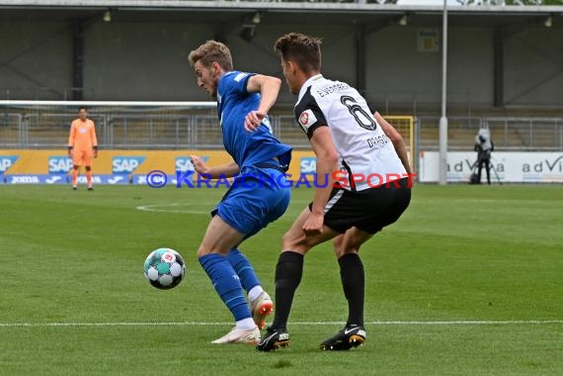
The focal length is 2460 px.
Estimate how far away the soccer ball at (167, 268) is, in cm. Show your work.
Opposite edges: (164, 247), (164, 289)
Physical span ≈ 28.9 cm
Span in pixels = 289 − 247 = 42 px
Depth = focal length × physical span ÷ span in pixels = 2460 × 28.9 ÷ 42 = 1692.7 cm
